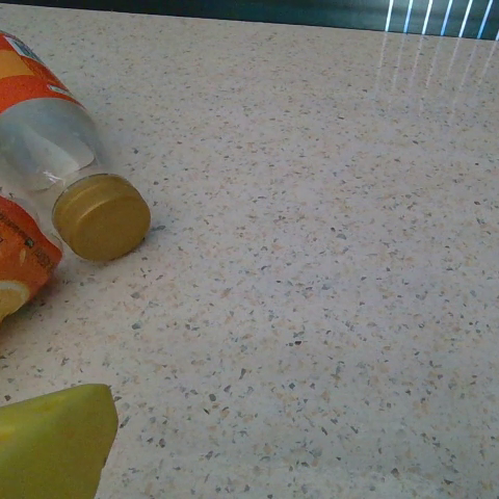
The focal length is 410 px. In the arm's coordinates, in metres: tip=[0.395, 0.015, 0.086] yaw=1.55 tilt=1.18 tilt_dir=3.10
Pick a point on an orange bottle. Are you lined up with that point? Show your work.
Orange bottle: pixel (37, 146)
Where the gripper would land if lowered straight down: (302, 480)
Offset right in the picture ≈ -0.129 m
Offset up in the picture ≈ 0.127 m
Picture right, in the arm's axes = (cos(yaw), sin(yaw)) = (cos(1.55), sin(1.55)) = (0.021, 1.000)
Picture up, in the arm's axes = (-sin(yaw), cos(yaw)) = (-1.000, 0.021)
Move = offset right × picture right + offset up × picture up = -0.129 × (0.021, 1.000) + 0.127 × (-1.000, 0.021) = (-0.130, -0.126) m
Target = tip + move = (0.395, 0.015) + (-0.130, -0.126) = (0.265, -0.111) m
Distance to move = √((-0.130)² + (-0.126)²) = 0.181 m
Lined up (within 0.02 m)? 0.181 ≥ 0.02, so no
